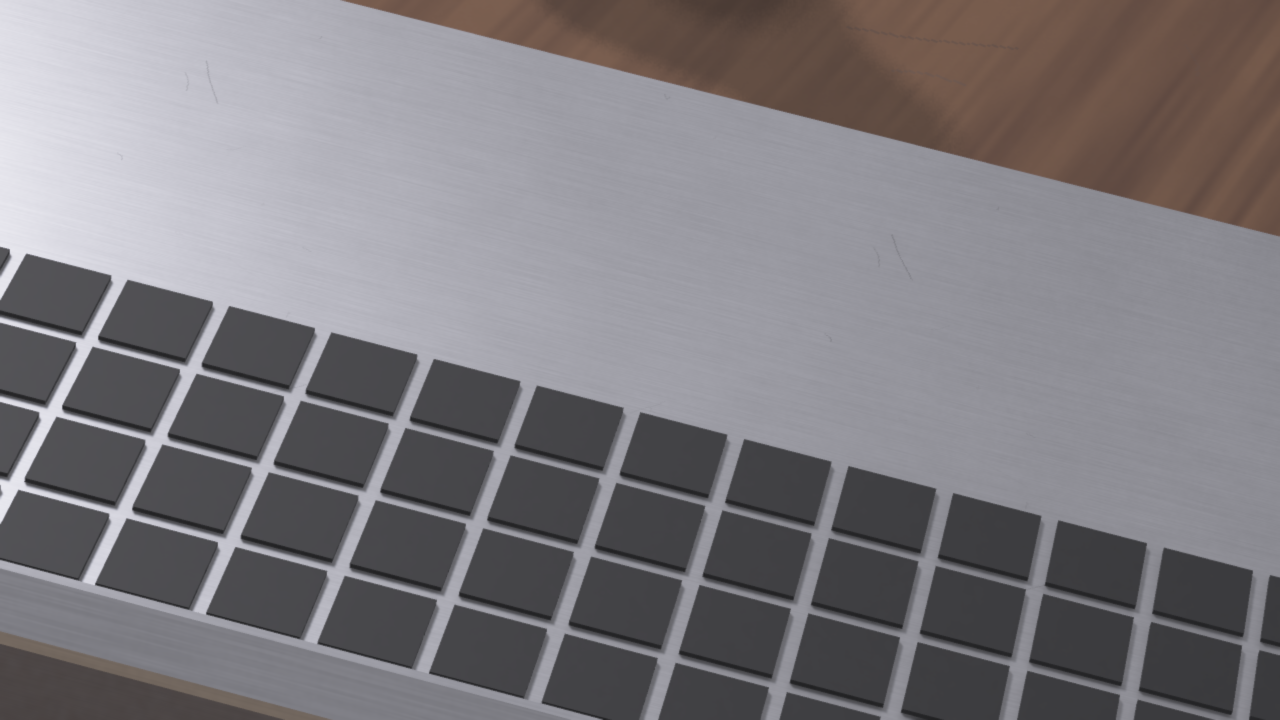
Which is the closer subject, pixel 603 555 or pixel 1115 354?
pixel 603 555

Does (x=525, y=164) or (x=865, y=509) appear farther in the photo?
(x=525, y=164)

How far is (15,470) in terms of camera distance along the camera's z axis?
2.074 ft

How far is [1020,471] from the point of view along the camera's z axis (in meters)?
0.67

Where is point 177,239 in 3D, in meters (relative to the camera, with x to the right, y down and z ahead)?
(-0.084, -0.022, 0.681)

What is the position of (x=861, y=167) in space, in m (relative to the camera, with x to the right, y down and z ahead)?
(0.043, -0.037, 0.724)

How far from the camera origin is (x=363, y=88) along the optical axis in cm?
72.1

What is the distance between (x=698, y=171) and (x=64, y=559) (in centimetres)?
16.1

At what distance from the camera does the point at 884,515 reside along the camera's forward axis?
652 millimetres

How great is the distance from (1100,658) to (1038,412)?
6.1 cm

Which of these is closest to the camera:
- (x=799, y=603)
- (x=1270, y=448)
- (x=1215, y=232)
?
(x=799, y=603)

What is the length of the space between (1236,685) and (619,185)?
0.16 metres

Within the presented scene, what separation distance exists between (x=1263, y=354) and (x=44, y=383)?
226mm

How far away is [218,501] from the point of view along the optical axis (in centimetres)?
63.2

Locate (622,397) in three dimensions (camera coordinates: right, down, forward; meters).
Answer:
(-0.003, 0.007, 0.667)

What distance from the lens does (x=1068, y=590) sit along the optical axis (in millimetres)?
646

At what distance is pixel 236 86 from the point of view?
0.72 metres

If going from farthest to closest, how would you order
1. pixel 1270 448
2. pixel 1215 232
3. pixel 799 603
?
1. pixel 1215 232
2. pixel 1270 448
3. pixel 799 603

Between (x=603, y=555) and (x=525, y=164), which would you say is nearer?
(x=603, y=555)

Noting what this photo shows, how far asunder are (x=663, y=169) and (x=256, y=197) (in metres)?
0.08

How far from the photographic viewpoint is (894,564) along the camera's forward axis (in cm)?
64.4

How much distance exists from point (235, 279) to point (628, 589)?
0.10 meters

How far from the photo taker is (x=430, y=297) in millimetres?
679
